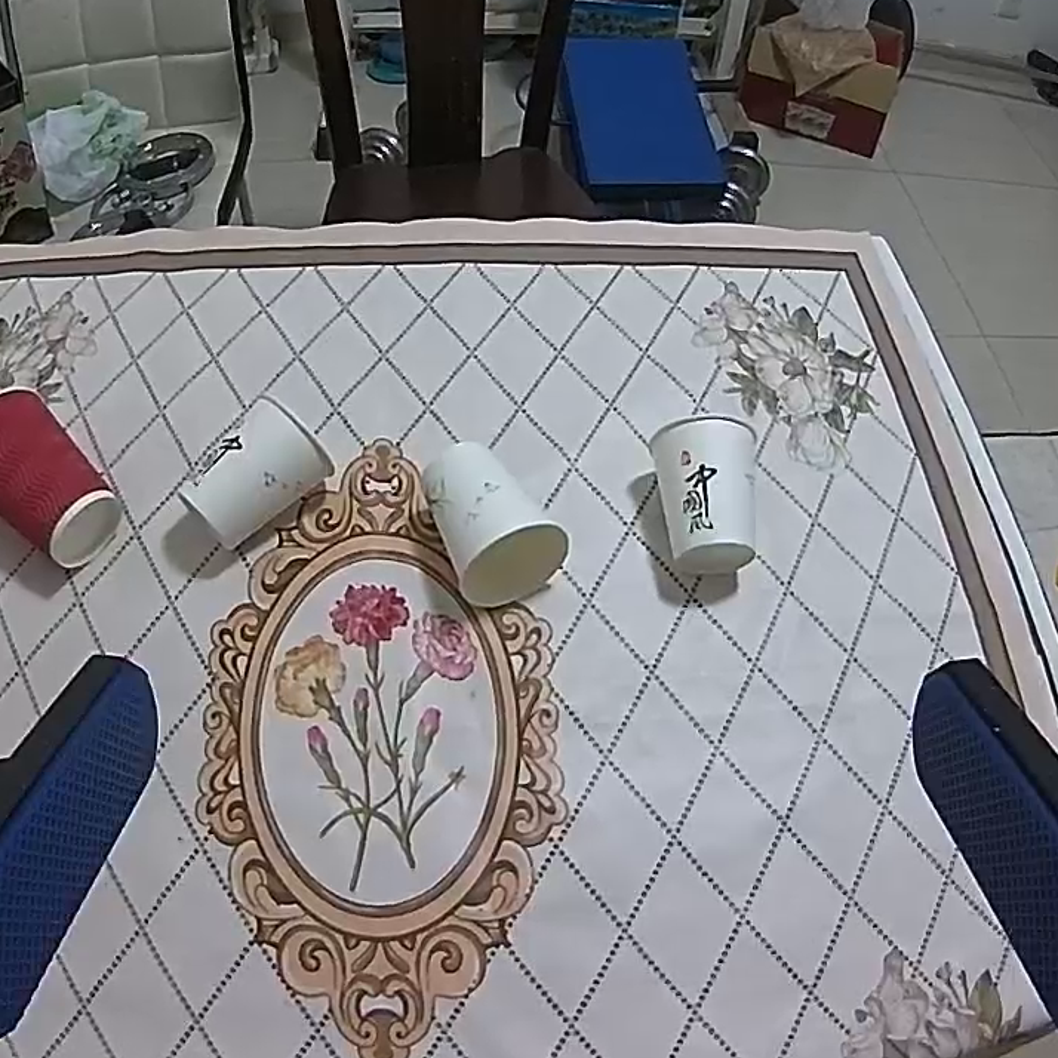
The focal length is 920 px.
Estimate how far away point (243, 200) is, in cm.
153.9
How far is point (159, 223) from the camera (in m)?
1.261
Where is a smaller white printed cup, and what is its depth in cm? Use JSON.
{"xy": [503, 544], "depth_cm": 54.3}
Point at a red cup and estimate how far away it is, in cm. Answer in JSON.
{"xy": [17, 457], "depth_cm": 54.3}
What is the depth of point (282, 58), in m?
2.406
